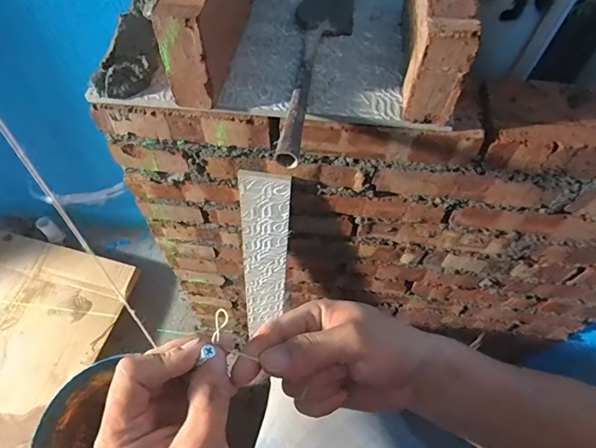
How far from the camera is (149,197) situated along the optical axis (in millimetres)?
617

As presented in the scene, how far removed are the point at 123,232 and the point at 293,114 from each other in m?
1.049

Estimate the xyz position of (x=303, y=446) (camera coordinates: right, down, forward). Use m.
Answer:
(0.006, 0.301, 0.569)

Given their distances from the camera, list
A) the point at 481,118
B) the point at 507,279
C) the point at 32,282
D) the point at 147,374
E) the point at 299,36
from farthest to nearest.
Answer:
the point at 32,282
the point at 507,279
the point at 299,36
the point at 481,118
the point at 147,374

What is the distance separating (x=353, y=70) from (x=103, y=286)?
3.242ft

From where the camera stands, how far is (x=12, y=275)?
46.72 inches

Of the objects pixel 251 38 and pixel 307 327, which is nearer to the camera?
pixel 307 327

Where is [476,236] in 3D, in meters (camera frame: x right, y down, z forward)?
(0.250, 0.018, 0.614)

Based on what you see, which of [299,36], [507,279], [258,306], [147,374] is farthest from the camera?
[258,306]

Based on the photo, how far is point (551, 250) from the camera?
0.627 meters

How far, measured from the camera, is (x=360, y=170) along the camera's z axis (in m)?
0.521

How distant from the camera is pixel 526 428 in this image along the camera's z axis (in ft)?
1.150

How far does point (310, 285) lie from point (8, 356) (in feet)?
2.866

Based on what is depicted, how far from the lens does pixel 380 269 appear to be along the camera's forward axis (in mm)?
737

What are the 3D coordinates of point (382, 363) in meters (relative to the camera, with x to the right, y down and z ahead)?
(0.056, 0.094, 0.287)

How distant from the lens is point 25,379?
1.048 m

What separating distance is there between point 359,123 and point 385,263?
31.4 cm

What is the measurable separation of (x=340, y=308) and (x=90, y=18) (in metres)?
0.715

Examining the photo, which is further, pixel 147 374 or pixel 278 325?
pixel 278 325

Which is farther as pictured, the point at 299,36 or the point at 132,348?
the point at 132,348

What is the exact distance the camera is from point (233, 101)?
46.9cm

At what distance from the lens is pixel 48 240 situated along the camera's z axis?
1272 millimetres

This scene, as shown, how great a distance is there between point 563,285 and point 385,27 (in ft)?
1.621
